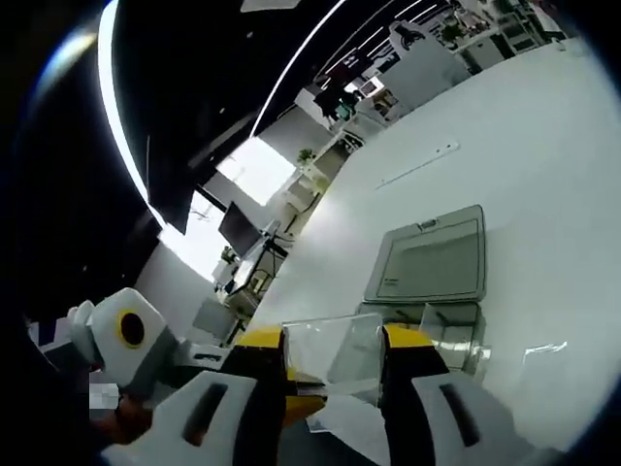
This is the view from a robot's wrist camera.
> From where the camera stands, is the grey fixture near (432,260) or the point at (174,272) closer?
Going with the grey fixture near (432,260).
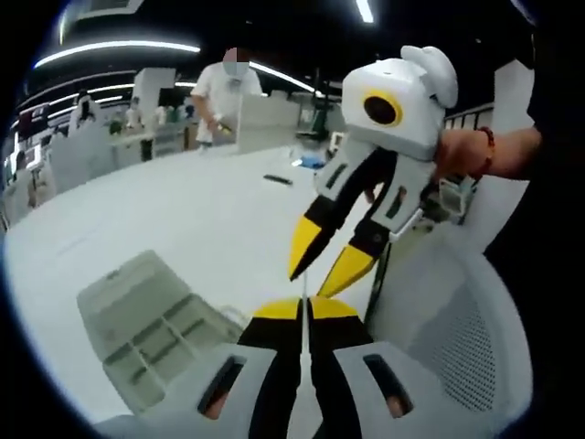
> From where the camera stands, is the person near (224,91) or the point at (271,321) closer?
Going with the point at (271,321).
